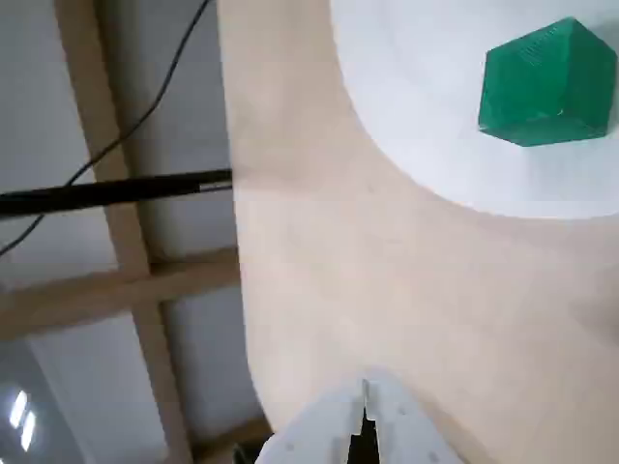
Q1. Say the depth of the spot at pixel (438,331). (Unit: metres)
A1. 0.117

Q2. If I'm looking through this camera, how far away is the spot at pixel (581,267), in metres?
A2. 0.079

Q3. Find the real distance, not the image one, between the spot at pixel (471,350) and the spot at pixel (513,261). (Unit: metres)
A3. 0.033

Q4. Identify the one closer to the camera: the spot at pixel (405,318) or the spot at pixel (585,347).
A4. spot at pixel (585,347)

